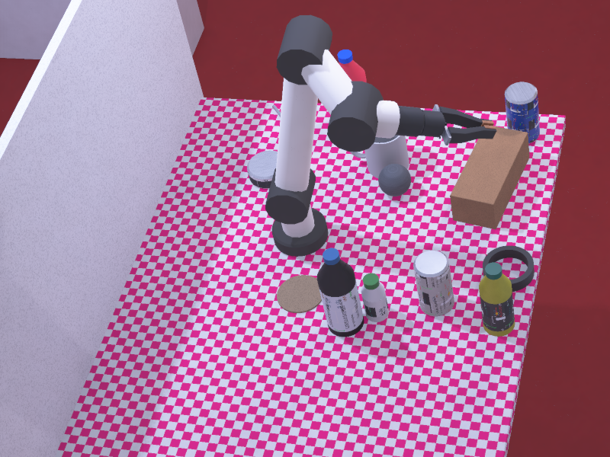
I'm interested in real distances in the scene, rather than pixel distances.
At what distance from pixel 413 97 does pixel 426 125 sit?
1.872 meters

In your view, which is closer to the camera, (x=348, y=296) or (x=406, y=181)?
(x=348, y=296)

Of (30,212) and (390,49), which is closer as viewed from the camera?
(30,212)

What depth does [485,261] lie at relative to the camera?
2839mm

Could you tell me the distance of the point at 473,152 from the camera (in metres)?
2.971

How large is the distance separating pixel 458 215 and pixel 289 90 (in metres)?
0.493

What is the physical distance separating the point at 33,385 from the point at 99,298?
0.974 feet

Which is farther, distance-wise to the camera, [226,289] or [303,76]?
[226,289]

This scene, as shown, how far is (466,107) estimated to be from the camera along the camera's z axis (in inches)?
172.74

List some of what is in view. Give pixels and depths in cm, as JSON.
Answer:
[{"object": "can", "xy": [434, 282], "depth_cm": 272.3}, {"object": "coaster", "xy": [299, 294], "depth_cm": 288.5}]

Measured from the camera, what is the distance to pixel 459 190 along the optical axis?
2907 mm

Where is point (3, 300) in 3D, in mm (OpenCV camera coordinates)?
(-504, 121, 2481)

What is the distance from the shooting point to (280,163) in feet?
9.206

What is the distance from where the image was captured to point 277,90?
4.573 m

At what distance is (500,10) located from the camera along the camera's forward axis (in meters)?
4.660

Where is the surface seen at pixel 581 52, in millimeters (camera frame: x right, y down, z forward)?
(833, -529, 4469)

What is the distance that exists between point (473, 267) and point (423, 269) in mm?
179

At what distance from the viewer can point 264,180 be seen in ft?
10.092
